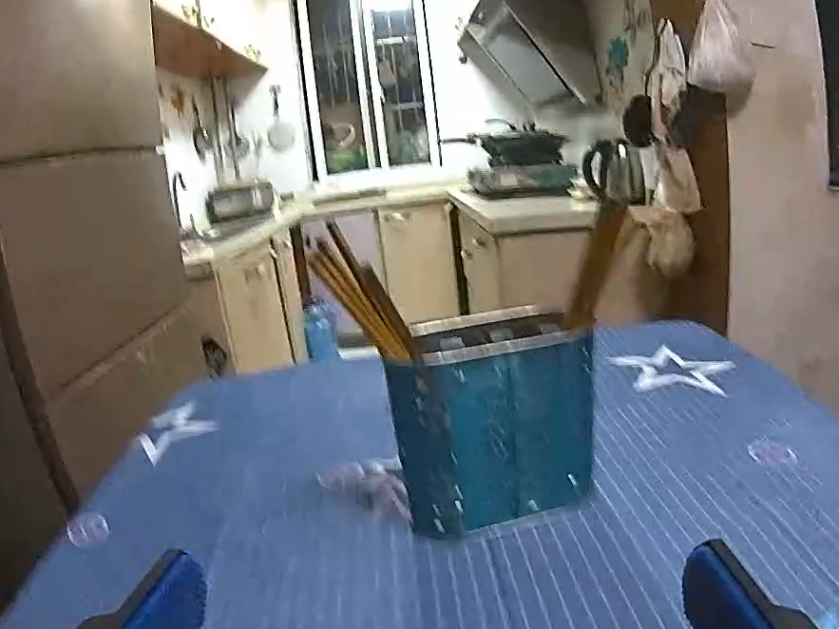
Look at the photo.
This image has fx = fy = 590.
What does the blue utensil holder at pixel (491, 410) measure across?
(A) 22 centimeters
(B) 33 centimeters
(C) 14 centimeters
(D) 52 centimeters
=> (C) 14 centimeters
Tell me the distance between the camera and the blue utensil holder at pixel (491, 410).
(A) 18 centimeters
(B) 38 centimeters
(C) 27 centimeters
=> (B) 38 centimeters
